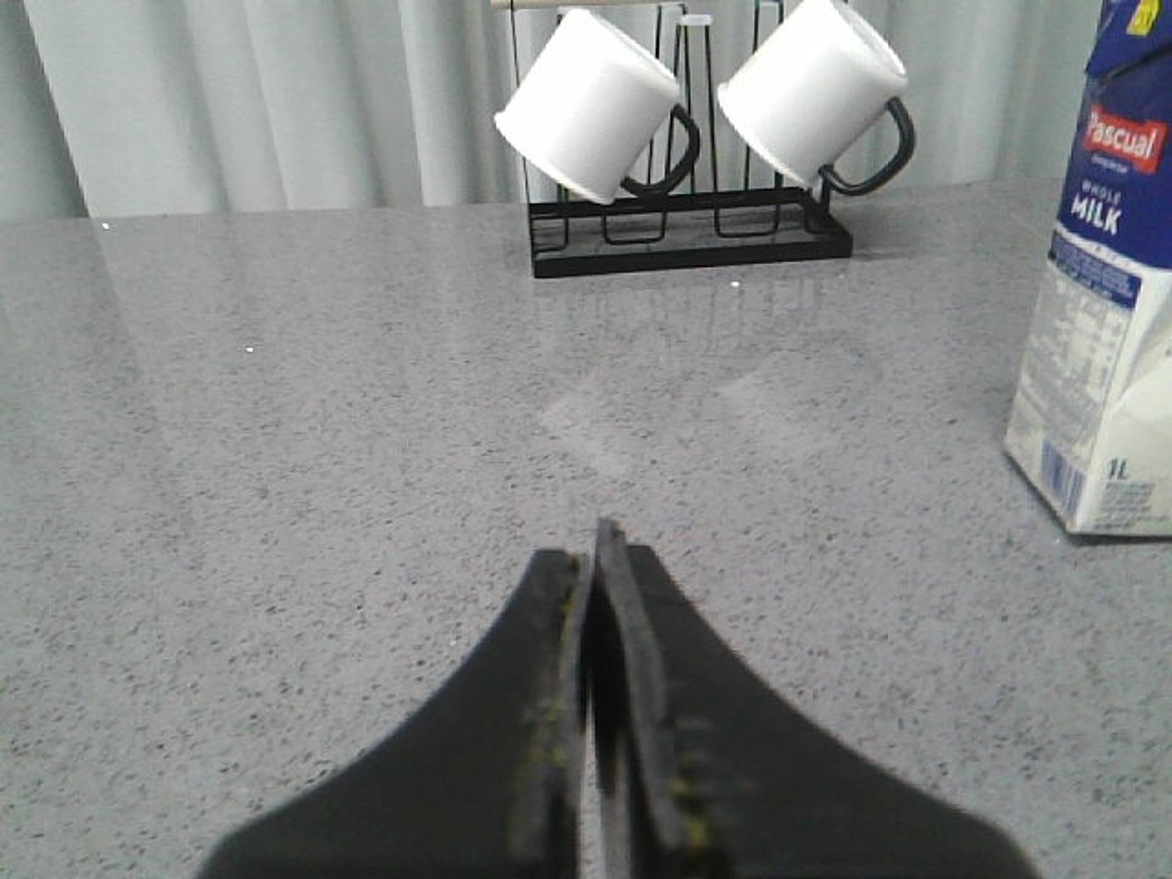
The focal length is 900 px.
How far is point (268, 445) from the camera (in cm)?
44.8
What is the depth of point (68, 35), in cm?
71.3
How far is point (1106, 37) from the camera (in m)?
0.312
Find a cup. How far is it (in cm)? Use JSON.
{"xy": [596, 96], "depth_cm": 54.2}
